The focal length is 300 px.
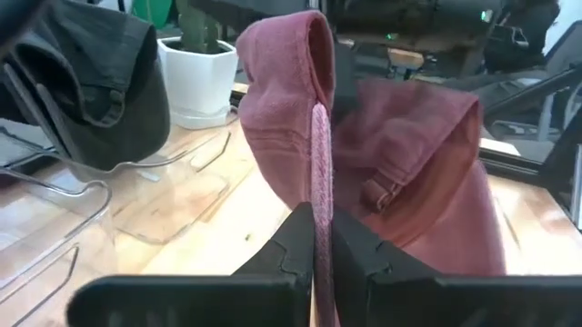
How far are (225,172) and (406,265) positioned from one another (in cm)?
40.3

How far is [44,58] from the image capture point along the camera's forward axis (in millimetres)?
267

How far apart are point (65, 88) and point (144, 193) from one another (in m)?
0.148

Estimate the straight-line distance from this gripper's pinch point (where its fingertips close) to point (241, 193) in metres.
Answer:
0.306

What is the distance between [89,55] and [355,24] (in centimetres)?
34.4

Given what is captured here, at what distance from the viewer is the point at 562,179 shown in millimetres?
494

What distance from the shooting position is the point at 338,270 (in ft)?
0.271

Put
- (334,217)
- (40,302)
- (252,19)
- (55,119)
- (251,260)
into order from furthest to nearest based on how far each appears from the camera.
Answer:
(55,119) → (40,302) → (252,19) → (334,217) → (251,260)

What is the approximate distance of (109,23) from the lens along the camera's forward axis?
1.199 ft

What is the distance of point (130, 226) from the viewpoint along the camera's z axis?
33.1cm

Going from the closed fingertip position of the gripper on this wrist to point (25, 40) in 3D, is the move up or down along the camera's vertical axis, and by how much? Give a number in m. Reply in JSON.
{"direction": "up", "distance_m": 0.125}

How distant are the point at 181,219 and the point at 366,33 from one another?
11.10 inches

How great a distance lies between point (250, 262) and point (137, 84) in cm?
39.3

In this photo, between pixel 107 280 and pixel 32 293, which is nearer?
pixel 107 280

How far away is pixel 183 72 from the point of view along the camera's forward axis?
48.9 centimetres

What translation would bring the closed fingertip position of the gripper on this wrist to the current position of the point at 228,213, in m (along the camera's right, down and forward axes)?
(-0.090, 0.040, 0.260)

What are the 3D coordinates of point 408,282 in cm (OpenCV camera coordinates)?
(1.8, 1.8, 4.5)

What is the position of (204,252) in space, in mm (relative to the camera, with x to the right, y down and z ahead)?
(-95, 92, 314)

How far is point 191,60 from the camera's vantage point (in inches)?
18.81

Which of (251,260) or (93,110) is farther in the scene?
(93,110)

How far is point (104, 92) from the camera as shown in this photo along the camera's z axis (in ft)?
1.221

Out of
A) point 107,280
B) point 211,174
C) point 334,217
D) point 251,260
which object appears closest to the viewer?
point 107,280

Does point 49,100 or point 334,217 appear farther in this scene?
point 49,100

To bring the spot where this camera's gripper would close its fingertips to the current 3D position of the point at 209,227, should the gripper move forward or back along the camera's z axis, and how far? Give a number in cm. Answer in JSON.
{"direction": "forward", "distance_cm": 23.5}

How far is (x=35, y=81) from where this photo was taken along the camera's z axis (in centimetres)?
26.8

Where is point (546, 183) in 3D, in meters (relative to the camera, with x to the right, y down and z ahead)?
(0.446, 0.031, 0.512)

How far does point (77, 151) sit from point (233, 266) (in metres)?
0.204
